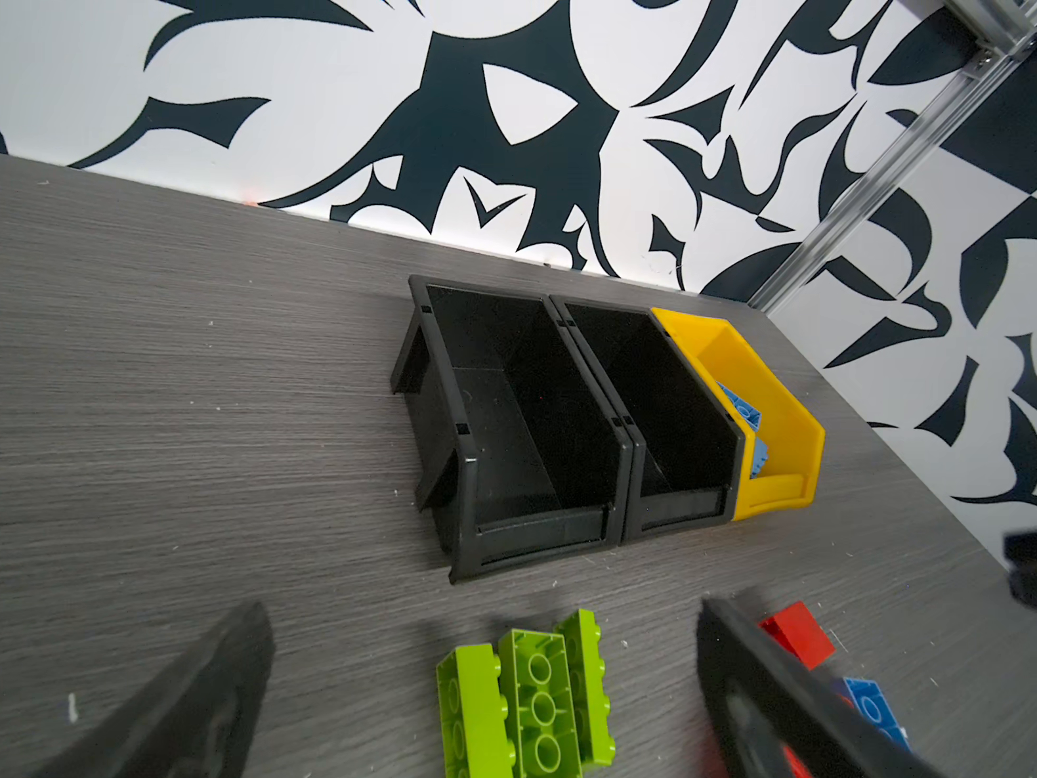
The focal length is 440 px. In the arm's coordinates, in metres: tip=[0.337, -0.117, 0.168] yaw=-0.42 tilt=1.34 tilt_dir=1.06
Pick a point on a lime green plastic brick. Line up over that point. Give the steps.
Lime green plastic brick: at (473, 704)
Going straight down, the gripper lands at: (345, 771)
Gap right in the picture ≈ 0.047 m
Gap up in the picture ≈ 0.020 m
Picture right, in the arm's axes = (cos(yaw), sin(yaw)) = (cos(-0.42), sin(-0.42)) = (0.913, -0.408)
Picture up, in the arm's axes = (-sin(yaw), cos(yaw)) = (0.408, 0.913)
Move = gap right × picture right + gap up × picture up = 0.047 × (0.913, -0.408) + 0.020 × (0.408, 0.913) = (0.051, -0.001) m
New position = tip + move = (0.337, -0.117) + (0.051, -0.001) = (0.388, -0.118) m
Distance to move = √(0.051² + (-0.001)²) = 0.051 m
Lined up before moving (within 0.02 m)? 0.051 ≥ 0.02, so no
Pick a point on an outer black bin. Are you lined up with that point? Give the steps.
Outer black bin: at (526, 450)
Going straight down, the gripper lands at: (345, 771)
Gap right in the picture ≈ 0.101 m
Gap up in the picture ≈ 0.192 m
Picture right, in the arm's axes = (cos(yaw), sin(yaw)) = (cos(-0.42), sin(-0.42)) = (0.913, -0.408)
Picture up, in the arm's axes = (-sin(yaw), cos(yaw)) = (0.408, 0.913)
Move = gap right × picture right + gap up × picture up = 0.101 × (0.913, -0.408) + 0.192 × (0.408, 0.913) = (0.171, 0.134) m
New position = tip + move = (0.337, -0.117) + (0.171, 0.134) = (0.508, 0.017) m
Distance to move = √(0.171² + 0.134²) = 0.217 m
Lined up (within 0.02 m)? 0.217 ≥ 0.02, so no
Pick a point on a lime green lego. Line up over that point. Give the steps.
Lime green lego: at (591, 704)
Going straight down, the gripper lands at: (345, 771)
Gap right in the picture ≈ 0.110 m
Gap up in the picture ≈ 0.026 m
Picture right, in the arm's axes = (cos(yaw), sin(yaw)) = (cos(-0.42), sin(-0.42)) = (0.913, -0.408)
Picture up, in the arm's axes = (-sin(yaw), cos(yaw)) = (0.408, 0.913)
Move = gap right × picture right + gap up × picture up = 0.110 × (0.913, -0.408) + 0.026 × (0.408, 0.913) = (0.111, -0.021) m
New position = tip + move = (0.337, -0.117) + (0.111, -0.021) = (0.448, -0.138) m
Distance to move = √(0.111² + (-0.021)²) = 0.113 m
Lined up before moving (within 0.02 m)? 0.113 ≥ 0.02, so no
